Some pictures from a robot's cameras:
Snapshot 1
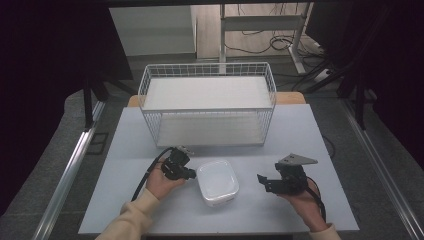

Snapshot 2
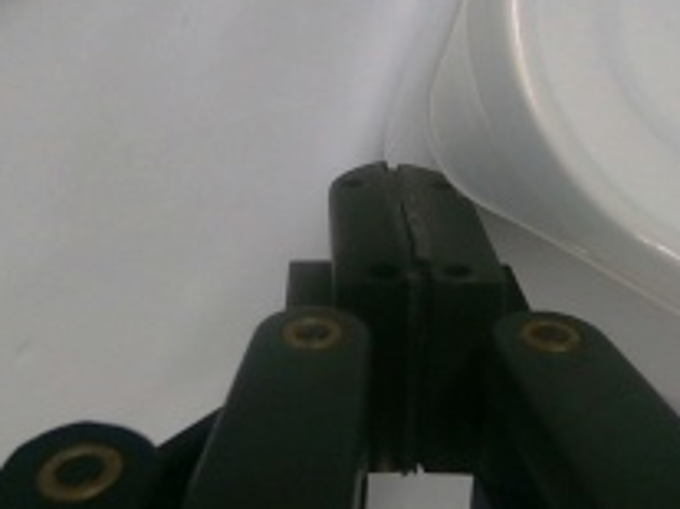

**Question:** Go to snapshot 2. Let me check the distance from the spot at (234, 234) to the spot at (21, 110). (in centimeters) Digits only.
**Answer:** 4.3

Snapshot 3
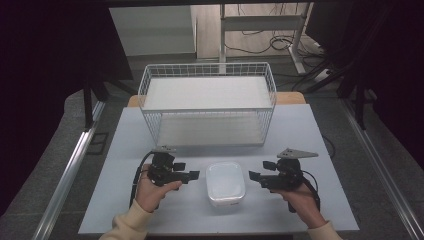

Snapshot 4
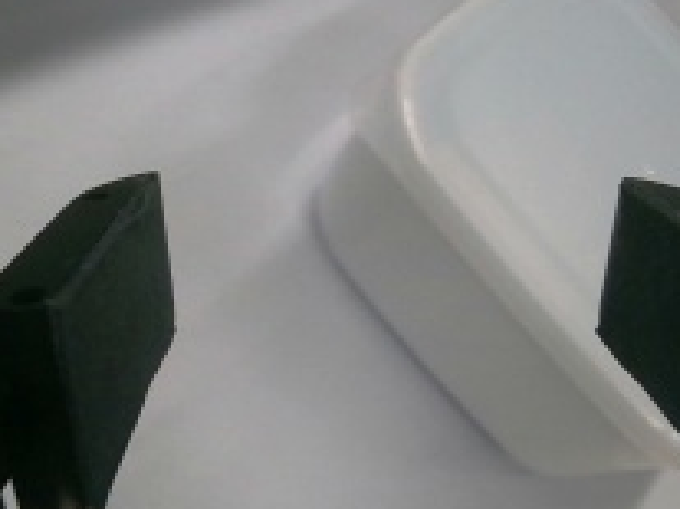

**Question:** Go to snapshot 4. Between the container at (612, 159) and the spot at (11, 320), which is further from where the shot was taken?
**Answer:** container at (612, 159)

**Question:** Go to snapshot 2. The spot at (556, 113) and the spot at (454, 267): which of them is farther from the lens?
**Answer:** spot at (556, 113)

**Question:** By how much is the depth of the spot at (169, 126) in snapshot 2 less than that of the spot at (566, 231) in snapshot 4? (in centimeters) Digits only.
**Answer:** 3.0

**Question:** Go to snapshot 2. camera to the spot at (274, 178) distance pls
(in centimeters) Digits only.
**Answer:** 13.2

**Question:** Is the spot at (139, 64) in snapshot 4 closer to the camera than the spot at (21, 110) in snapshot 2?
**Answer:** no

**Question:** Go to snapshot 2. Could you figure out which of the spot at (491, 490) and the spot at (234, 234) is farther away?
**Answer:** spot at (234, 234)

